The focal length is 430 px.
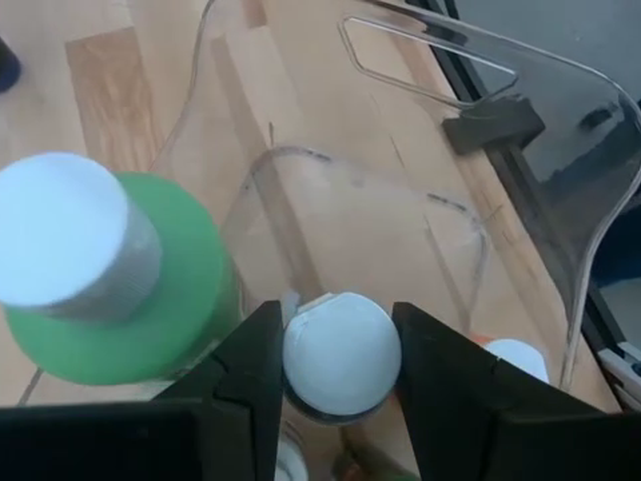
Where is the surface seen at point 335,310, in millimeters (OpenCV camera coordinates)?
(3, 15, 95)

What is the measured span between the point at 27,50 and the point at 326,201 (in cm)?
21.7

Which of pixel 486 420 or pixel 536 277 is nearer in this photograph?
pixel 486 420

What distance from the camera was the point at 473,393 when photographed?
0.066 m

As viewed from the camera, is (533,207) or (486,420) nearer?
(486,420)

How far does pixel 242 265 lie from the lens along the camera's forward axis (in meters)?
0.239

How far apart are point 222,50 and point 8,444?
0.288 meters

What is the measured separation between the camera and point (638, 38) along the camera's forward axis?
135.3 centimetres

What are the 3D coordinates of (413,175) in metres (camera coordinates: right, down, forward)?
(0.056, -0.039, 0.262)

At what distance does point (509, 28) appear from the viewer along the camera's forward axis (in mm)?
1331

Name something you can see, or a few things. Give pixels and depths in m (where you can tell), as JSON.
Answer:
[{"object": "larger green bottle", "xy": [116, 301]}, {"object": "small paint bottle", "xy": [341, 354], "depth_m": 0.091}]

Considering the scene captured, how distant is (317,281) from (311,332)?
0.146 m

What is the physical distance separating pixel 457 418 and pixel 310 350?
0.033 metres

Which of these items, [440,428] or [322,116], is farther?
[322,116]

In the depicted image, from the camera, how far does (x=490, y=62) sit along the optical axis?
289 millimetres

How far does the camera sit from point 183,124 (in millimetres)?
264

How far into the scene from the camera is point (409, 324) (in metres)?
0.093

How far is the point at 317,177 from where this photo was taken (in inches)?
10.15
